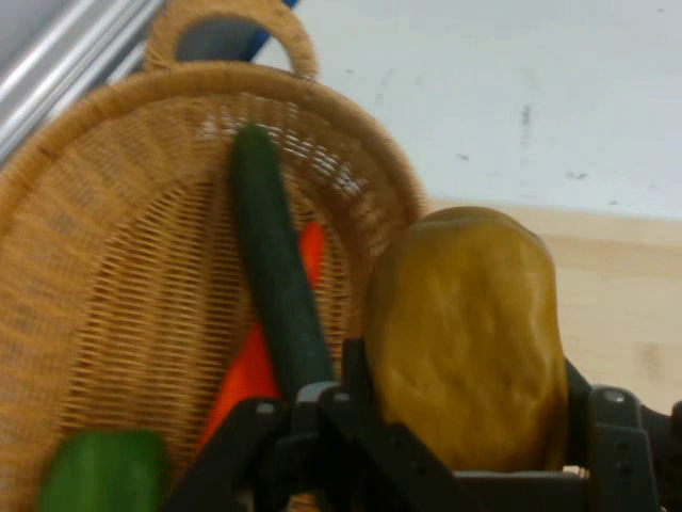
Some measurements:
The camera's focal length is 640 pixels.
Looking at the spot at 292,16 and the spot at 34,120, the one further back is the spot at 34,120.
The distance from the camera to the spot at 419,237 is 15.5 cm.
Looking through the camera, the spot at 621,81 is about 52.1 cm away.
The spot at 621,363 appears at a camera distance of 43.0 cm.
The spot at 504,242 and the spot at 621,81 are 44.0 cm apart.
